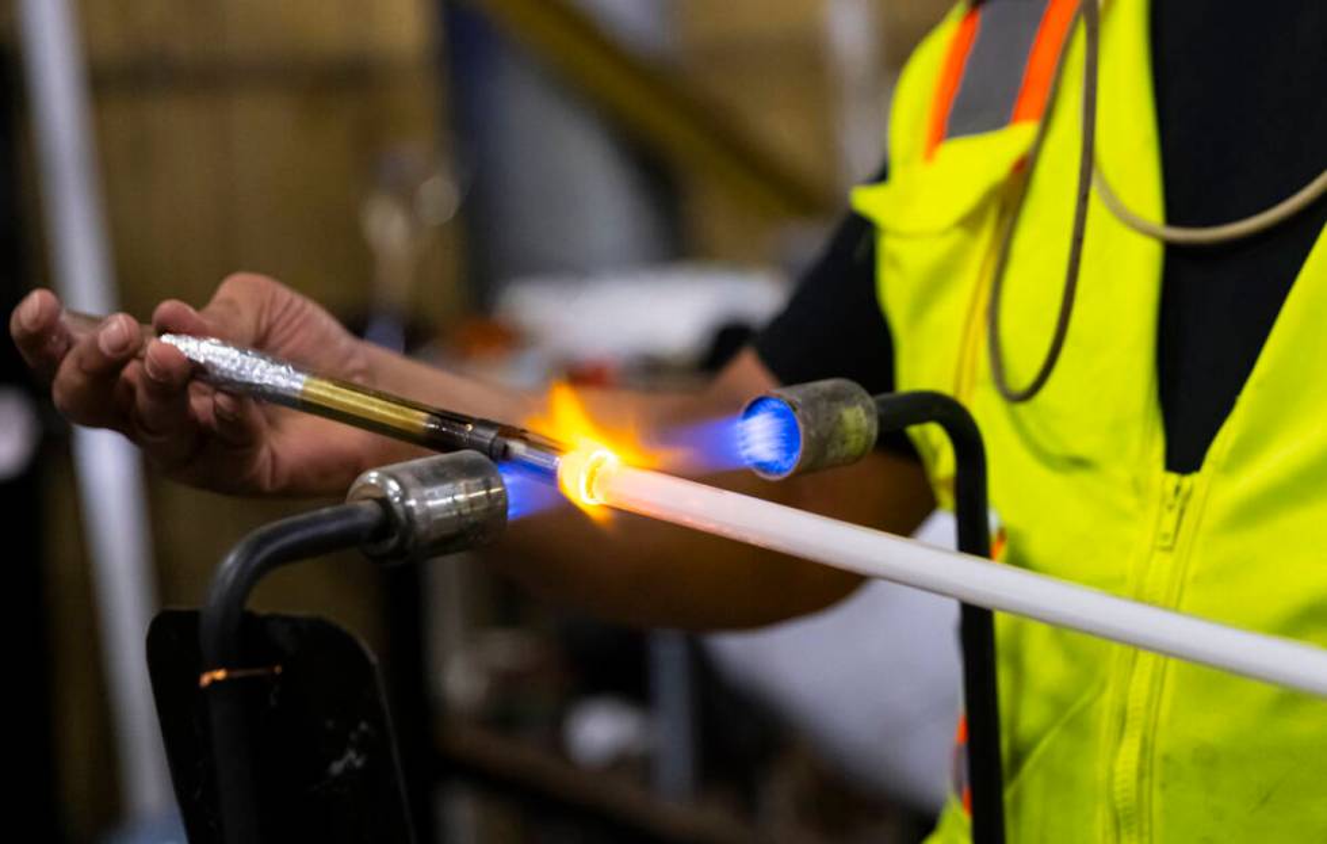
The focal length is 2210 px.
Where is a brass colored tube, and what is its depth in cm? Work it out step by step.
Location: (347, 400)
Opposite edges: (67, 319), (554, 461)
Size in pixels = sqrt((554 - 67)^2 + (461 - 319)^2) = 507 px
Actual size ≈ 28.0 cm
Distance from the camera = focal length * actual size / size in pixels = 2210 * 28.0 / 507 = 122.1 cm
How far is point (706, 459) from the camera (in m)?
1.624
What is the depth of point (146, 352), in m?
1.312
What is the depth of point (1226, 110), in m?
1.404
